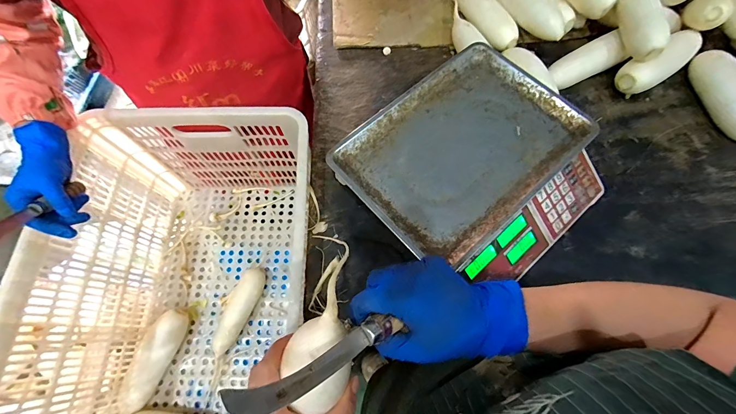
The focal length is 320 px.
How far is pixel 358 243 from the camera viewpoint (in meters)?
0.529

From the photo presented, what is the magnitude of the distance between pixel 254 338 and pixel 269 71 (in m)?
0.558

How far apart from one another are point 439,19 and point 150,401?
0.987 metres

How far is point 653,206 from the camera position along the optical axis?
1.770 feet

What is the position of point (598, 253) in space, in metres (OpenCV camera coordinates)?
(0.368, 0.074, 0.518)

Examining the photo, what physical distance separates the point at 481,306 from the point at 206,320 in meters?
0.661

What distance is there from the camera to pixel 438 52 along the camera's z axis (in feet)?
2.180

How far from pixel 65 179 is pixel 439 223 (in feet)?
1.826

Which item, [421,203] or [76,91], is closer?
[421,203]

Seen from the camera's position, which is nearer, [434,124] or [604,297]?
[604,297]

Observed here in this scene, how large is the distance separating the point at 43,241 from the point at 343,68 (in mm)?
588

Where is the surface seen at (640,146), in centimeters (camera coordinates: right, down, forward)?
(48.7, -10.8, 57.7)

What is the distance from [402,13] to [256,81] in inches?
13.90

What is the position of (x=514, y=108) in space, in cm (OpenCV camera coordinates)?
(23.0, -15.4, 50.9)

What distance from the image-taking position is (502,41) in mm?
622

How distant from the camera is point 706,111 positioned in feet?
1.951

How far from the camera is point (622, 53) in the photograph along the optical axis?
58.3 centimetres

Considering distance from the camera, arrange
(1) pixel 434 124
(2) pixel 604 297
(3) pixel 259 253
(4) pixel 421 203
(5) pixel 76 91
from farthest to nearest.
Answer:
(5) pixel 76 91 → (3) pixel 259 253 → (1) pixel 434 124 → (4) pixel 421 203 → (2) pixel 604 297

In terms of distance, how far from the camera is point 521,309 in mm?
286

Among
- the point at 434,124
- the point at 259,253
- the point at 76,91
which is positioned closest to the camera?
the point at 434,124

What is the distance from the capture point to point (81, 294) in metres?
0.569

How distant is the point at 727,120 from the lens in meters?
0.577
